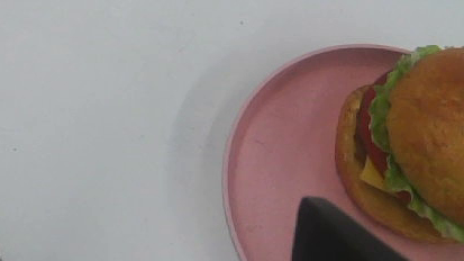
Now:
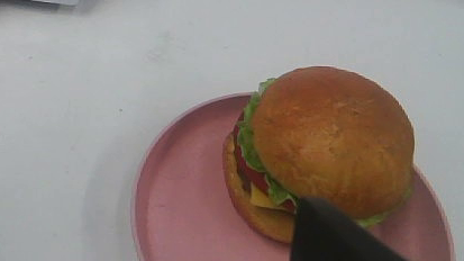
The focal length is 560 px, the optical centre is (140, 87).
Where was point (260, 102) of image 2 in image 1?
[410, 73]
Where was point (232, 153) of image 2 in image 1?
[353, 113]
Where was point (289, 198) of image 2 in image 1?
[407, 190]
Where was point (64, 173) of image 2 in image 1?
[167, 75]
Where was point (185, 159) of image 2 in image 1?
[298, 98]
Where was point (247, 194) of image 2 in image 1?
[358, 164]
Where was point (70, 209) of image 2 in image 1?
[163, 115]
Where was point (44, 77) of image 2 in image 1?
out of view
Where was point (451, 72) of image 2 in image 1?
out of view
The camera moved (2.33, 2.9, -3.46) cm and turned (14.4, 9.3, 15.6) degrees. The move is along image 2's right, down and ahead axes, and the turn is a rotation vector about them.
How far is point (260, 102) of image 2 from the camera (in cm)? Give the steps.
In image 1: (410, 73)
Lens distortion: small
With the camera's turn undone = (410, 73) rotated by (-14.4, -9.3, -15.6) degrees = (314, 153)
Parallax in x = 314 - 260 = 54 px
Pixels from centre = 314 - 140 = 174 px
Depth = (focal length * move right - pixels from centre * move ahead) / parallax = (560 * 2.33 - 174 * (-3.46)) / 54 = (1304.8 - (-602.04)) / 54 = 1906.84 / 54 = 35.3 cm
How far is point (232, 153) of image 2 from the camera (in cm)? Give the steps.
In image 1: (353, 113)
Lens distortion: small
With the camera's turn undone = (353, 113) rotated by (-14.4, -9.3, -15.6) degrees = (278, 206)
Parallax in y = 206 - 153 = 53 px
Pixels from centre = 206 - 87 = 119 px
Depth = (focal length * move down - pixels from centre * move ahead) / parallax = (560 * 2.9 - 119 * (-3.46)) / 53 = (1624 - (-411.74)) / 53 = 2035.74 / 53 = 38.4 cm
